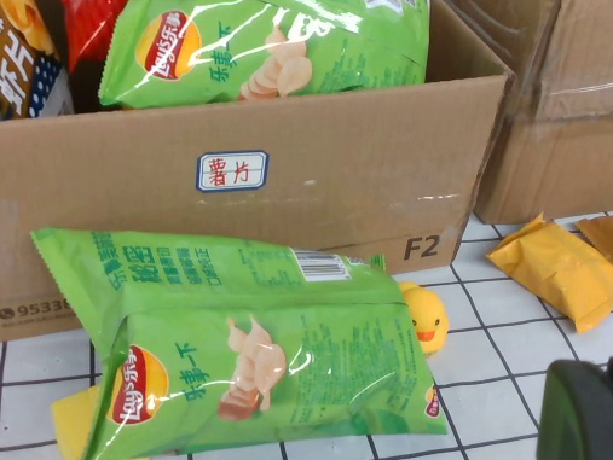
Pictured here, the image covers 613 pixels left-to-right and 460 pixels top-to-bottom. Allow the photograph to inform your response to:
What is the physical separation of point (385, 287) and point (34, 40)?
0.24m

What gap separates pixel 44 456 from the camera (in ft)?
1.25

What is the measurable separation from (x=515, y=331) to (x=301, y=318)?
0.574ft

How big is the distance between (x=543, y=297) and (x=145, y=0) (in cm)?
31.5

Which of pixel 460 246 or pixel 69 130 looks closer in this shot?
pixel 69 130

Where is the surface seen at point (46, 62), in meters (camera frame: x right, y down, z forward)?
(-0.151, -0.098, 0.428)

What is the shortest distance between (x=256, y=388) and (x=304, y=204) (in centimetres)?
12.4

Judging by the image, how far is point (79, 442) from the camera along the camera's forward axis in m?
0.35

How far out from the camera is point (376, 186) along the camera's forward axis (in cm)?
43.5

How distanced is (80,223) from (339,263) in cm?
14.1

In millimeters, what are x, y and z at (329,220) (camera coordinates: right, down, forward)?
(14, -6, 442)

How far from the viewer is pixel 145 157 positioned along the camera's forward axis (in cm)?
37.0

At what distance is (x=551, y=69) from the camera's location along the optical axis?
45.4 centimetres

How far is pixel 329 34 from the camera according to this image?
0.39 m

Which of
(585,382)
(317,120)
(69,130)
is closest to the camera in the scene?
(585,382)

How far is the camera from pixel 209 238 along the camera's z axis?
39.5cm

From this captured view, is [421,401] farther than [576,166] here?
No

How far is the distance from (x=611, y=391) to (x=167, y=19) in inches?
12.02

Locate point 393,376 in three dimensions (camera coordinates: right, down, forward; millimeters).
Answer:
(46, 77, 382)

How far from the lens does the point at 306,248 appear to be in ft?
1.48

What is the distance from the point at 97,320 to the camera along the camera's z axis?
34.9cm

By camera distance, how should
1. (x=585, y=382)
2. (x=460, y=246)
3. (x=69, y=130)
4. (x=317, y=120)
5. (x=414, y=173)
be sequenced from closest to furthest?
(x=585, y=382)
(x=69, y=130)
(x=317, y=120)
(x=414, y=173)
(x=460, y=246)

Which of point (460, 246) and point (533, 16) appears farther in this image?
point (460, 246)
